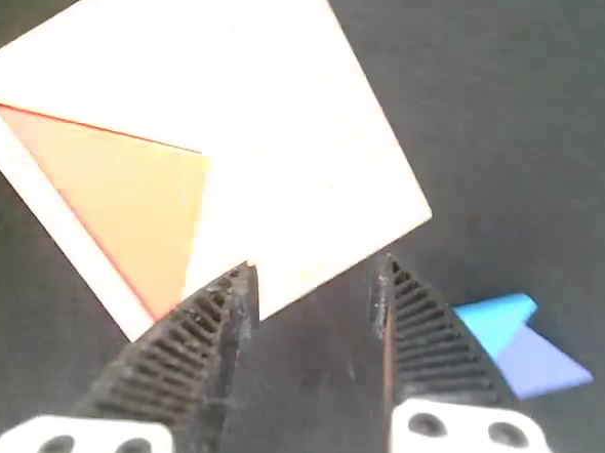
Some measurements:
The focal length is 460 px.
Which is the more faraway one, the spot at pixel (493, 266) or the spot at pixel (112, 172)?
spot at pixel (493, 266)

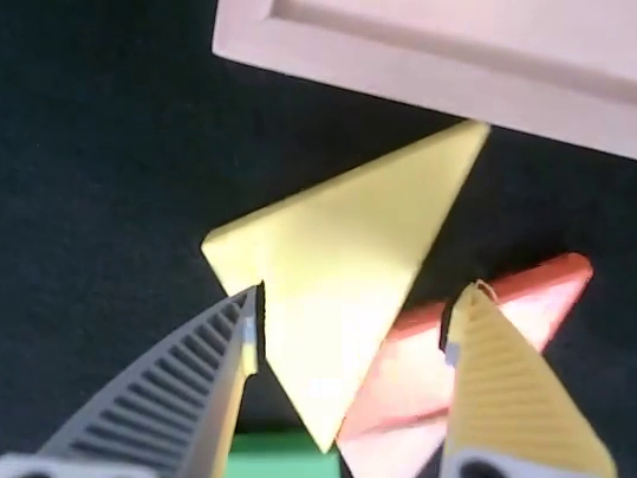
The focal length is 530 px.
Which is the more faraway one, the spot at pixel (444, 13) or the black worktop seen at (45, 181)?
black worktop seen at (45, 181)

